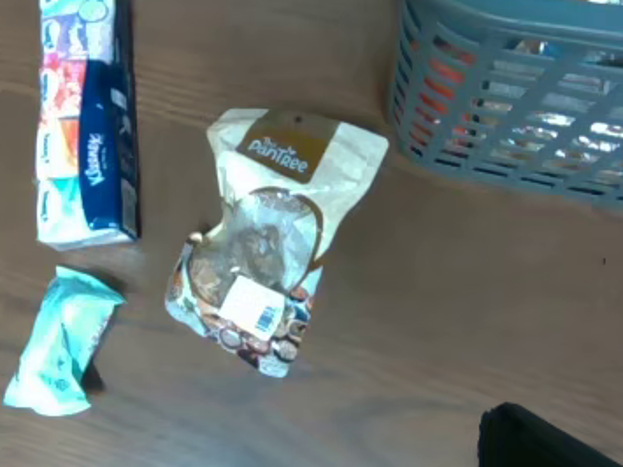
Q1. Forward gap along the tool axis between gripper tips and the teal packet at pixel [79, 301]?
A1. approximately 31.7 centimeters

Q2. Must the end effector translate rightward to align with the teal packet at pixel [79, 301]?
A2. no

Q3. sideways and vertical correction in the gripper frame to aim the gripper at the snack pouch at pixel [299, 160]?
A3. 5.6 centimeters to the right, 8.3 centimeters down

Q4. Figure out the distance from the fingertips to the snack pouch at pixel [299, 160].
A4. approximately 39.1 centimeters

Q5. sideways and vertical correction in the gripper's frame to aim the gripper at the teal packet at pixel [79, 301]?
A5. 12.2 centimeters to the left, 18.1 centimeters down

